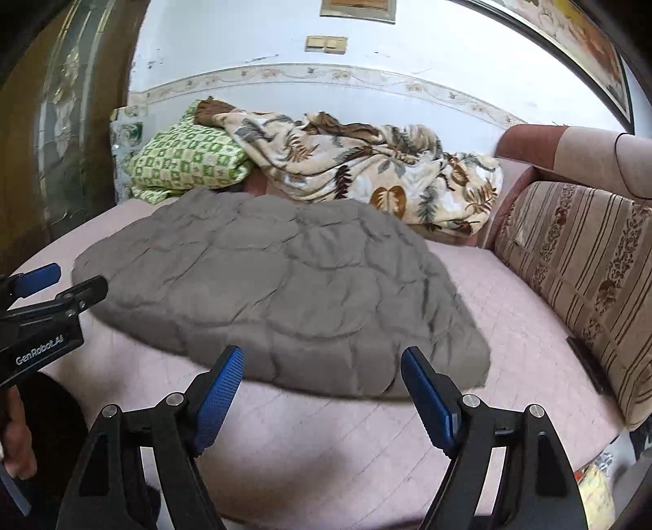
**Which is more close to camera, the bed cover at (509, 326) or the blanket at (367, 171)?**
The bed cover is closest.

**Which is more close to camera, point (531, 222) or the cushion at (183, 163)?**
Point (531, 222) is closest.

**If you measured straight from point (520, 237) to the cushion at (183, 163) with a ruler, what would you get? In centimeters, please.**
It's about 106.6 centimeters.

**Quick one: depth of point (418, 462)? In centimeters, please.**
16.9 centimeters.

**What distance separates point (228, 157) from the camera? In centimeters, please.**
Roughly 62.9 centimeters from the viewpoint.

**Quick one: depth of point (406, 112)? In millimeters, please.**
About 806 millimeters from the camera.

